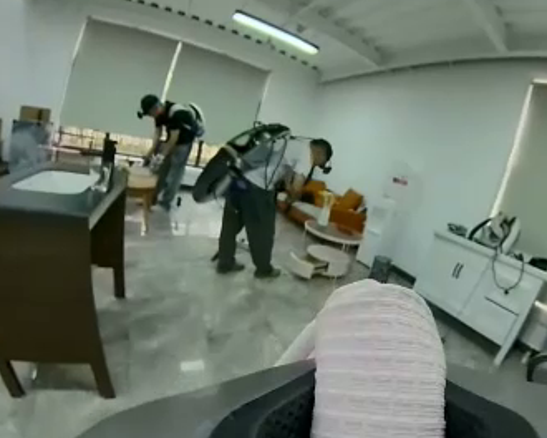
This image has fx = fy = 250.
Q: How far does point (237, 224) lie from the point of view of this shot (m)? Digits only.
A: 2.087
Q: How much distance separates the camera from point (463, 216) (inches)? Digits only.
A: 81.3
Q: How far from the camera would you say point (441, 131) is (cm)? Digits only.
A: 236.4
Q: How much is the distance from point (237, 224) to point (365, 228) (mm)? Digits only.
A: 1600
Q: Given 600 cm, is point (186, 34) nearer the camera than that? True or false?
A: True
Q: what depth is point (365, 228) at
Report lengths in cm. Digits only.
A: 289.1
